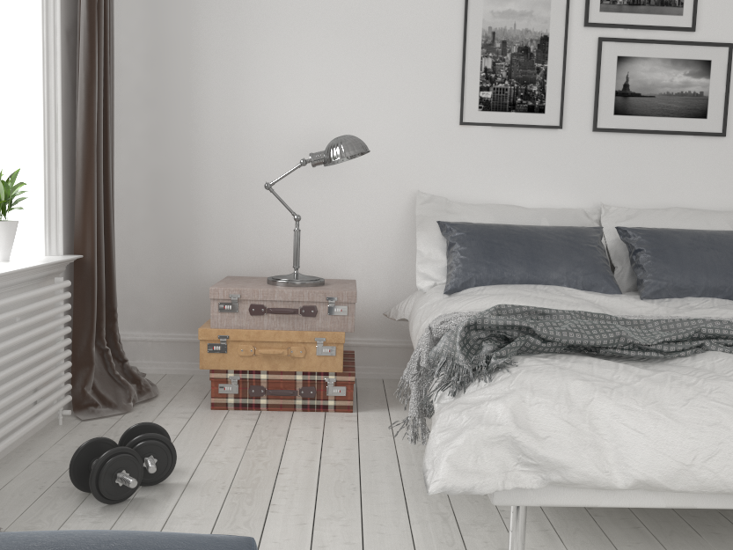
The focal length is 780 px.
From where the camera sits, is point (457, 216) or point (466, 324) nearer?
point (466, 324)

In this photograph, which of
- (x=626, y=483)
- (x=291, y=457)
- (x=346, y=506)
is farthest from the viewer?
(x=291, y=457)

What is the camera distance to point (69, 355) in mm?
3203

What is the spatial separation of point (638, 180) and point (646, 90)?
48 centimetres

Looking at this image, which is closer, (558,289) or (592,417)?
(592,417)

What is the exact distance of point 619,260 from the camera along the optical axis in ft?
12.6

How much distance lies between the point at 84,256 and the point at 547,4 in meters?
2.62

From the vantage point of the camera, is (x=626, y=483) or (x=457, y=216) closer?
(x=626, y=483)

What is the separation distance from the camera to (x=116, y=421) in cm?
330

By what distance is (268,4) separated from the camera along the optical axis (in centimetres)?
402

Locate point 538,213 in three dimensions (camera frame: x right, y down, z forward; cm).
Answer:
(87, -31, 390)

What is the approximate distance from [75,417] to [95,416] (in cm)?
9

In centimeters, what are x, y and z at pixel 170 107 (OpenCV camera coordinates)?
(-101, -86, 406)

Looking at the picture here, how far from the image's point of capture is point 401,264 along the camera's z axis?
4167mm

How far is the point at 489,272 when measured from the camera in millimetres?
3491

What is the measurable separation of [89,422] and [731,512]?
246 cm

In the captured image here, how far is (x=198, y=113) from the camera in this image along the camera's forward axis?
160 inches

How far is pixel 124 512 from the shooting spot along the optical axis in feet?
7.74

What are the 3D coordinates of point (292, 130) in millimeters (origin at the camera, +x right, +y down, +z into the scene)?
(-384, -752, 4086)

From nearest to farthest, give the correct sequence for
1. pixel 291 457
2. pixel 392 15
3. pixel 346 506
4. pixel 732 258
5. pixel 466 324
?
1. pixel 466 324
2. pixel 346 506
3. pixel 291 457
4. pixel 732 258
5. pixel 392 15

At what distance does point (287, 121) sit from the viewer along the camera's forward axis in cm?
408

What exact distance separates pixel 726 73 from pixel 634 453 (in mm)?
2969

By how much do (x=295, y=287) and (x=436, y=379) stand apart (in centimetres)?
127
